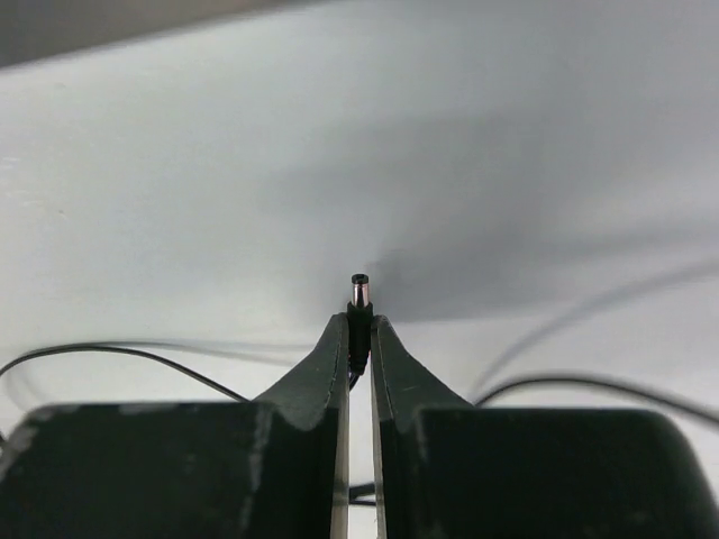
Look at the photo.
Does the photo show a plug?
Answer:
Yep
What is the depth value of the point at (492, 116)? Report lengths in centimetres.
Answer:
I'd say 11.9 centimeters.
